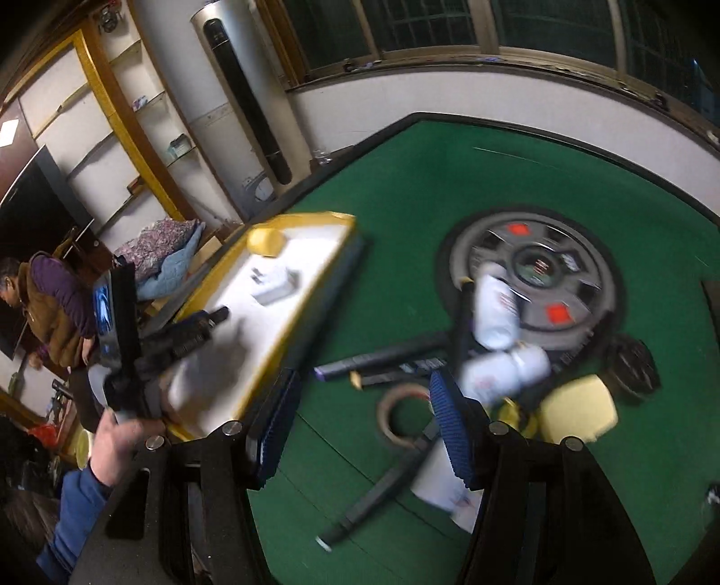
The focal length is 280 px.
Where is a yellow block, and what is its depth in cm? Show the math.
Pixel: (263, 240)
Edge pixels: (264, 256), (268, 226)
Size in pixels = √((268 - 264)² + (256 - 226)²) = 30 px
Actual size ≈ 3.9 cm
Depth = focal length × actual size / size in pixels = 280 × 3.9 / 30 = 36.4 cm
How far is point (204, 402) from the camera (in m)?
0.245
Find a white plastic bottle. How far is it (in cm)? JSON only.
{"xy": [496, 332], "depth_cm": 18.1}
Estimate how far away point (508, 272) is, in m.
0.246
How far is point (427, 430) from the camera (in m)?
0.163
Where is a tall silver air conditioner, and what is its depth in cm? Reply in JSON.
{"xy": [246, 96], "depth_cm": 114.7}
